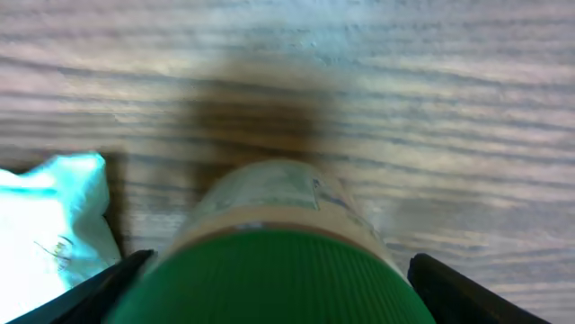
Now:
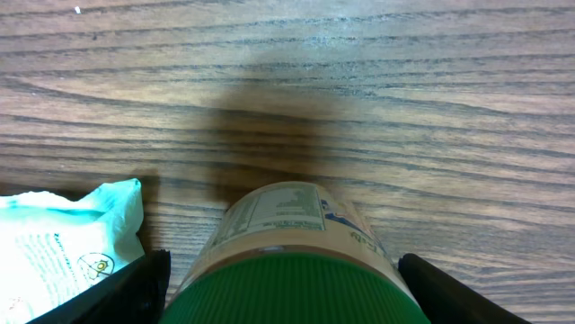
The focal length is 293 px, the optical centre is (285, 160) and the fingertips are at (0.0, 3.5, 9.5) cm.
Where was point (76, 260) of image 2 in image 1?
[30, 244]
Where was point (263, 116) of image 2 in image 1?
[238, 87]
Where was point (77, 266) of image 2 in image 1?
[32, 251]
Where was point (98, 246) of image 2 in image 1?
[54, 228]
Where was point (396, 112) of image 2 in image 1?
[382, 82]
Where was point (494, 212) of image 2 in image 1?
[482, 189]
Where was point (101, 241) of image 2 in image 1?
[58, 223]
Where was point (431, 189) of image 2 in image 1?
[417, 164]
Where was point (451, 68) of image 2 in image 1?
[440, 35]
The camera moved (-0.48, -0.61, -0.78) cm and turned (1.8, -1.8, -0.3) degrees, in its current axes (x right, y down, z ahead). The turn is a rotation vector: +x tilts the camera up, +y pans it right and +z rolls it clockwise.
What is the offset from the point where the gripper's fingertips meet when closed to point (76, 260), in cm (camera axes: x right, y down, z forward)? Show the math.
Match in image 1: (30, 244)
Lens distortion: small
Without the rotation = (30, 244) rotated by (-1.8, 1.8, 0.3) degrees = (43, 250)
Disparity in x = 43 - 76 = -33 px
Pixels from centre = 43 - 285 = -242 px
Depth = (focal length * move right - pixels from centre * move ahead) / disparity = (293 * (-0.48) - (-242) * (-0.78)) / (-33) = (-140.64 - 188.76) / (-33) = -329.4 / (-33) = 10.0 cm
Right of the camera = (x - centre x) * depth / focal length = (76 - 285) * 10.0 / 293 = -7.1 cm
Down from the camera = (y - centre y) * depth / focal length = (260 - 160) * 10.0 / 293 = 3.4 cm
Offset = (right, down, depth) - fingertips = (-7.1, 3.4, 10.0) - (0.0, 3.5, 9.5) = (-7.1, -0.1, 0.5) cm
Between the fingers? no
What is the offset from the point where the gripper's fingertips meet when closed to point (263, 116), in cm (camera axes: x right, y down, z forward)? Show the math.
Match in image 1: (238, 87)
Lens distortion: small
Without the rotation = (238, 87) rotated by (-1.8, 1.8, 0.3) degrees = (248, 97)
Disparity in y = 97 - 116 = -19 px
Pixels from centre = 97 - 160 = -63 px
Depth = (focal length * move down - pixels from centre * move ahead) / disparity = (293 * (-0.61) - (-63) * (-0.78)) / (-19) = (-178.73 - 49.14) / (-19) = -227.87 / (-19) = 12.0 cm
Right of the camera = (x - centre x) * depth / focal length = (263 - 285) * 12.0 / 293 = -0.9 cm
Down from the camera = (y - centre y) * depth / focal length = (116 - 160) * 12.0 / 293 = -1.8 cm
Offset = (right, down, depth) - fingertips = (-0.9, -1.8, 12.0) - (0.0, 3.5, 9.5) = (-0.9, -5.3, 2.5) cm
Between the fingers? no
